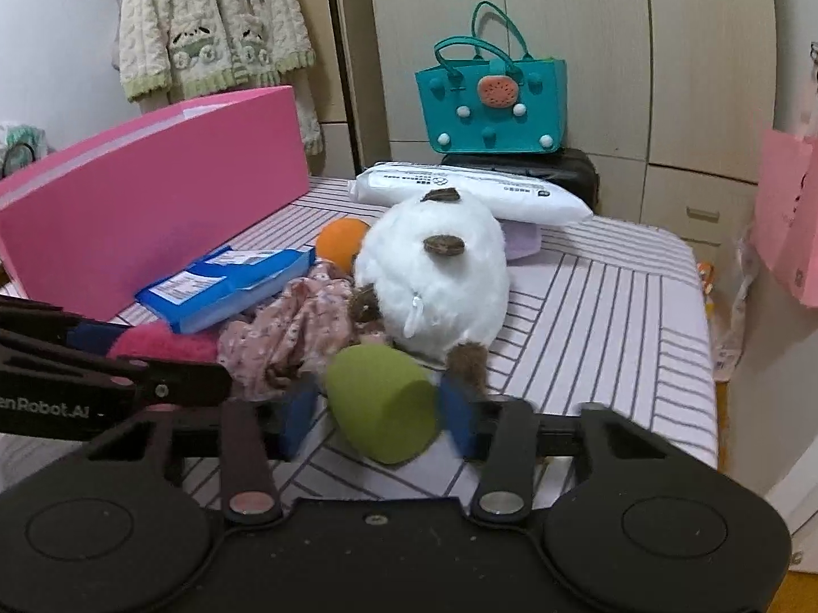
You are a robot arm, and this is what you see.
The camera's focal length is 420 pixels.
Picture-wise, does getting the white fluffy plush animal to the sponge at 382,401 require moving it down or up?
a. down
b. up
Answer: a.
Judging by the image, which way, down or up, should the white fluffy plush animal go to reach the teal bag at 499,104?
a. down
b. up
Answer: b.
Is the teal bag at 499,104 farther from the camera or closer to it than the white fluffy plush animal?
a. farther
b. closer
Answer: a.
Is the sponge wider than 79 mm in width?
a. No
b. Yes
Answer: a.
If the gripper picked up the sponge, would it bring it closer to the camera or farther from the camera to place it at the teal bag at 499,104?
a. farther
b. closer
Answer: a.
